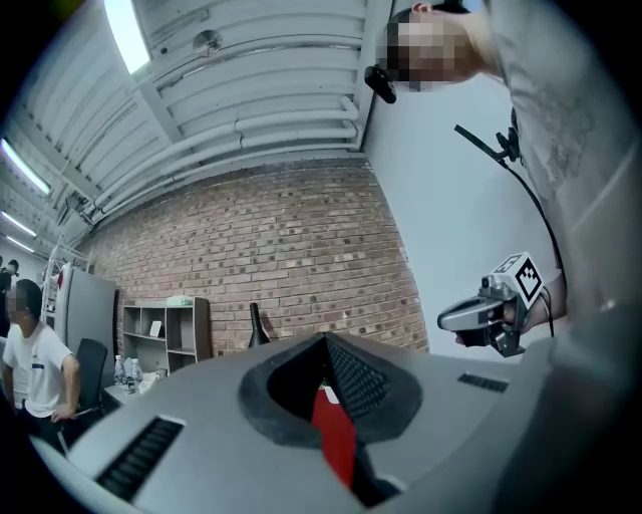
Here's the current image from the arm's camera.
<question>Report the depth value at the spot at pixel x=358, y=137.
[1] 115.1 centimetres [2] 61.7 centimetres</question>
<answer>1</answer>
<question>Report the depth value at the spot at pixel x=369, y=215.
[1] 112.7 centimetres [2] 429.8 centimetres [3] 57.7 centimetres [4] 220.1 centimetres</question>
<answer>1</answer>
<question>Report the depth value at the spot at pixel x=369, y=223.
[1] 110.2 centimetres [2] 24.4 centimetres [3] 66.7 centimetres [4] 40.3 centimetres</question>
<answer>1</answer>
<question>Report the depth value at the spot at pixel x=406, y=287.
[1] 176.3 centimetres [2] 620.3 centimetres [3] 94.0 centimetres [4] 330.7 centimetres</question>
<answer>3</answer>
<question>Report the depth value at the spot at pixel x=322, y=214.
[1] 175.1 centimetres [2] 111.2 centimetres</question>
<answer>2</answer>
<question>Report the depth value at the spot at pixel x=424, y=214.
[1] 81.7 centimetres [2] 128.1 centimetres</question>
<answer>1</answer>
